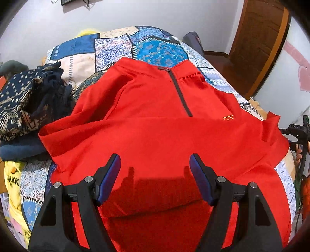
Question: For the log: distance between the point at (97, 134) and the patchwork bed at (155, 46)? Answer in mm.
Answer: About 369 mm.

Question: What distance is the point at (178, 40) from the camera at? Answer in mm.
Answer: Maybe 454 mm.

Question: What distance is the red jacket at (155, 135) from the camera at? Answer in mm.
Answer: Roughly 185 mm.

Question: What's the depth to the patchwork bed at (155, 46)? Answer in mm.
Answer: The patchwork bed at (155, 46) sits about 369 mm away.

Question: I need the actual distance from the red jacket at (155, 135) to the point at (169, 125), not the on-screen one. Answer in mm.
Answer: Best guess: 31 mm.

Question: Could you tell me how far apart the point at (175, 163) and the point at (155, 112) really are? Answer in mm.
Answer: Roughly 100 mm in a straight line.

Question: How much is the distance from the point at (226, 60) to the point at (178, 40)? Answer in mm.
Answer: Best guess: 1674 mm.

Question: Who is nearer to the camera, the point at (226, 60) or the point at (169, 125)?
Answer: The point at (169, 125) is closer to the camera.

